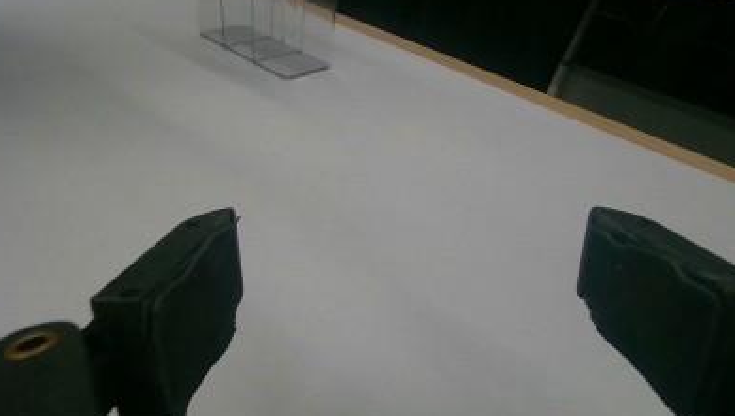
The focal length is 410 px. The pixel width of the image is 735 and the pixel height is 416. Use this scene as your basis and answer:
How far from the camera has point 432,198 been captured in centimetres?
25.4

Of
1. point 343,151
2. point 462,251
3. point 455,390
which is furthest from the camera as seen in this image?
point 343,151

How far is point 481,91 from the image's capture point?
0.406 metres

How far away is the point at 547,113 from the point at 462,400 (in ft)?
1.042

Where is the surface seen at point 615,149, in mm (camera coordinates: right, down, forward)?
(217, -51, 354)

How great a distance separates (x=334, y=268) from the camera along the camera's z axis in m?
0.198

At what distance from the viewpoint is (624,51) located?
144.9 centimetres

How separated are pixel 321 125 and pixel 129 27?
23.4 centimetres

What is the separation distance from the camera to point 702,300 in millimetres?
62

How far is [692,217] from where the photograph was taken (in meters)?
0.287

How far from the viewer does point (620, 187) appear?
0.995ft

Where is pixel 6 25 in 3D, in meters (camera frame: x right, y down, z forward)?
(-0.299, -0.152, 0.339)

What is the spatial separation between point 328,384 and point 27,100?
0.266 metres

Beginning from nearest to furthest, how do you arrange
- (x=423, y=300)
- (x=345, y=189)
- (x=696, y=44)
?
(x=423, y=300)
(x=345, y=189)
(x=696, y=44)

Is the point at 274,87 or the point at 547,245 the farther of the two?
the point at 274,87

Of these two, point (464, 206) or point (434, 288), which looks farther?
point (464, 206)

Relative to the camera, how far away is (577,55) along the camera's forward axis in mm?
1500

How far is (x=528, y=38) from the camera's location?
1.517 metres

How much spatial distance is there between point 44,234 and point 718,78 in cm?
184.6

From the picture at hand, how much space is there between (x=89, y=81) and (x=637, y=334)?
35.0cm

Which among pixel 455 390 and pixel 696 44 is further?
pixel 696 44

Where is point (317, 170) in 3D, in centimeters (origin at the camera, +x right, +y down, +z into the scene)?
(-3.1, -2.4, 25.7)

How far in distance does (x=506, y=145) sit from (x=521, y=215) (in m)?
0.089
